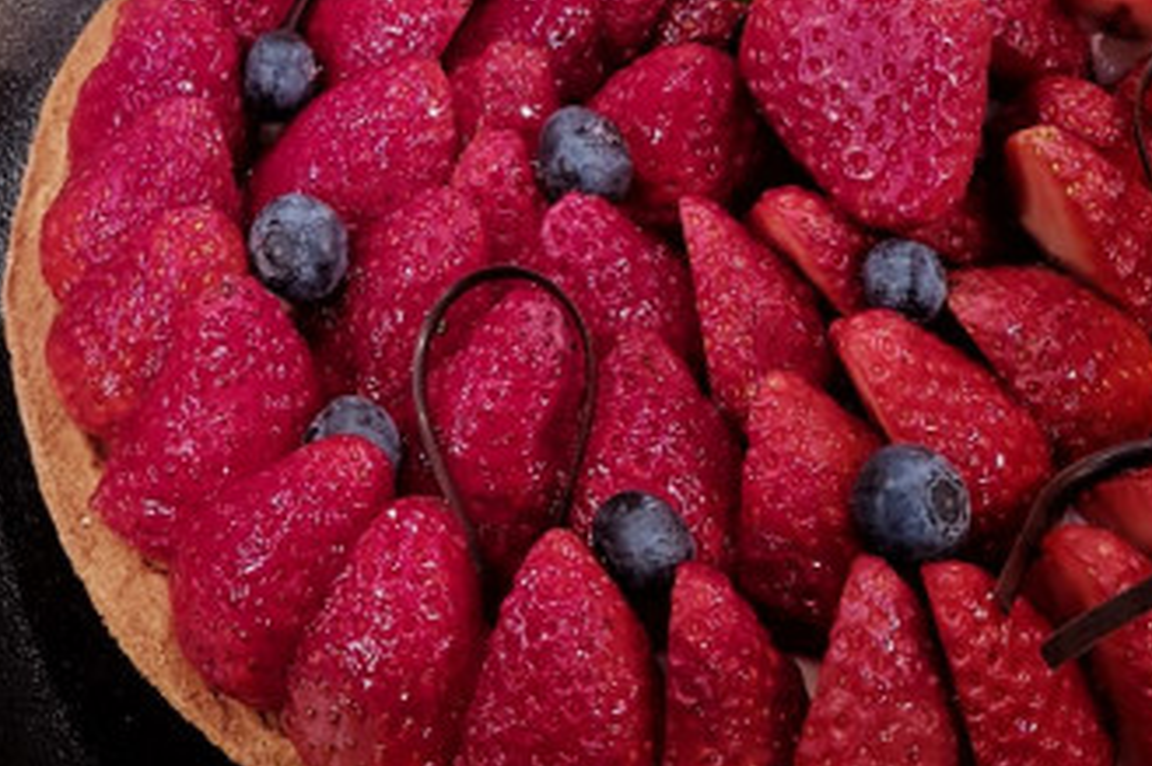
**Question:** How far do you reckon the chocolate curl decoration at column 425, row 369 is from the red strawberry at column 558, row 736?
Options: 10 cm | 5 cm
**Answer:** 5 cm

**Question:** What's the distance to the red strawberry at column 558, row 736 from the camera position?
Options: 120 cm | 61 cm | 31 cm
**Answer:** 31 cm

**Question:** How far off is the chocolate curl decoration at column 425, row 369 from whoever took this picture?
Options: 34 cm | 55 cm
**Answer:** 34 cm

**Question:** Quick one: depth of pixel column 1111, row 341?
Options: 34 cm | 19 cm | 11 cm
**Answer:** 34 cm

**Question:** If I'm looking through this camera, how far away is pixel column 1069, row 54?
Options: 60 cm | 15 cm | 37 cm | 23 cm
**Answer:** 37 cm

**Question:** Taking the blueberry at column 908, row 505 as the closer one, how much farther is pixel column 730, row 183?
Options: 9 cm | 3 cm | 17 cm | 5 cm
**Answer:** 5 cm

